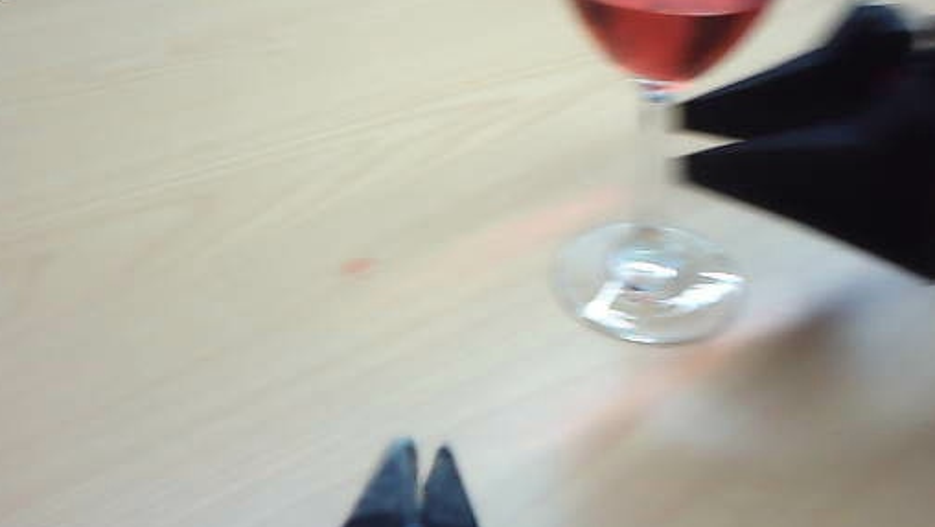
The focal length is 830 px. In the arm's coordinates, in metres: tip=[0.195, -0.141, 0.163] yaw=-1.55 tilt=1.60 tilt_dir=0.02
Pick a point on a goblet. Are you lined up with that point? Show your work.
Goblet: pixel (672, 11)
Spot straight below the gripper: below the picture
Gap right in the picture ≈ 0.056 m
Gap up in the picture ≈ 0.160 m
Picture right, in the arm's axes = (cos(yaw), sin(yaw)) = (cos(-1.55), sin(-1.55)) = (0.021, -1.000)
Picture up, in the arm's axes = (-sin(yaw), cos(yaw)) = (1.000, 0.021)
Move = gap right × picture right + gap up × picture up = 0.056 × (0.021, -1.000) + 0.160 × (1.000, 0.021) = (0.161, -0.053) m
New position = tip + move = (0.195, -0.141) + (0.161, -0.053) = (0.356, -0.194) m
Distance to move = √(0.161² + (-0.053)²) = 0.169 m
Lined up (within 0.02 m)? 0.169 ≥ 0.02, so no
